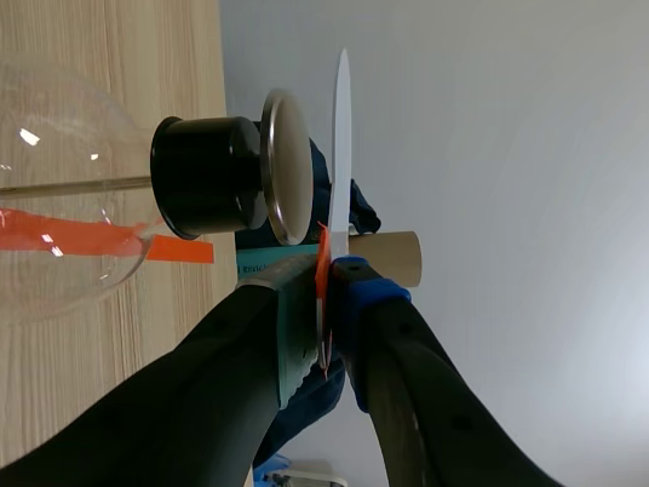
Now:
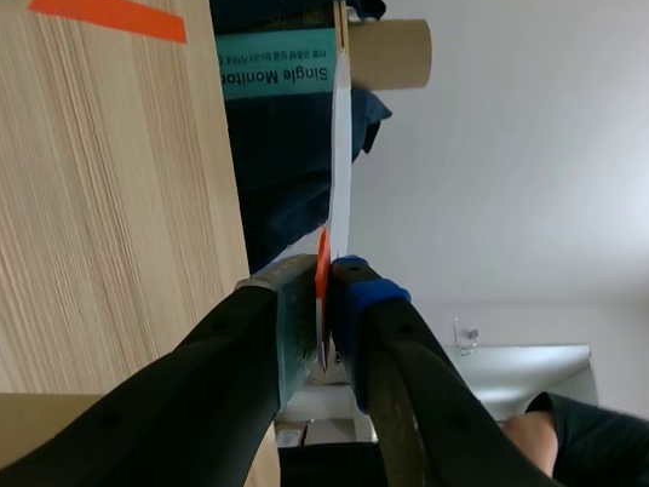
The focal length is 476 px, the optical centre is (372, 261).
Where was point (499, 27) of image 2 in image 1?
[481, 225]
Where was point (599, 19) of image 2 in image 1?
[568, 217]
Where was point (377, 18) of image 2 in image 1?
[373, 232]
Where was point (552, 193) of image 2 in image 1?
[553, 369]
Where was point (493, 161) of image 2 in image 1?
[490, 341]
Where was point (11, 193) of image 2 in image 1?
[62, 405]
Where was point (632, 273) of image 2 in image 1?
out of view
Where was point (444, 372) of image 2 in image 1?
on the gripper
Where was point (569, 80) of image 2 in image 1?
[551, 266]
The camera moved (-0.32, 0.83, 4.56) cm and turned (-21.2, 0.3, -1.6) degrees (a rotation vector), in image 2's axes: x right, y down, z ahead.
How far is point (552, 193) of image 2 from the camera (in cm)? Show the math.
In image 1: (553, 369)
Lens distortion: small
With the camera's turn undone = (553, 369) rotated by (21.2, -0.3, 1.6) degrees = (547, 195)
Shift in x = 547 − 552 = -5 px, too small to triangulate
Depth by eye ≈ 158.1 cm
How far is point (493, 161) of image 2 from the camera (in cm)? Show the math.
In image 1: (490, 341)
Lens distortion: small
With the camera's turn undone = (490, 341) rotated by (21.2, -0.3, 1.6) degrees = (488, 166)
Shift in x = 488 − 493 = -5 px, too small to triangulate
Depth by eye ≈ 145.4 cm
